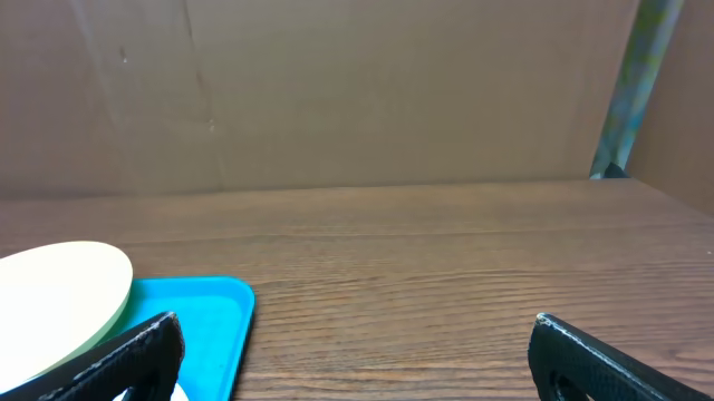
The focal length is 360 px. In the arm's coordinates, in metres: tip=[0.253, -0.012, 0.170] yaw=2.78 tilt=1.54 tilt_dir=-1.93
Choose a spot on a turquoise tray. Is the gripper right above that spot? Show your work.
Turquoise tray: pixel (201, 312)
Going straight down, the gripper lands: below the picture
Offset right in the picture ≈ -0.153 m
Offset up in the picture ≈ 0.195 m
Picture right, in the arm's axes = (cos(yaw), sin(yaw)) = (cos(2.78), sin(2.78)) = (-0.935, 0.354)
Picture up, in the arm's axes = (-sin(yaw), cos(yaw)) = (-0.354, -0.935)
Move = offset right × picture right + offset up × picture up = -0.153 × (-0.935, 0.354) + 0.195 × (-0.354, -0.935) = (0.074, -0.236) m
Goal = tip + move = (0.253, -0.012) + (0.074, -0.236) = (0.327, -0.248) m
Distance to move = √(0.074² + (-0.236)²) = 0.247 m
Lined up (within 0.02 m)? 0.247 ≥ 0.02, so no
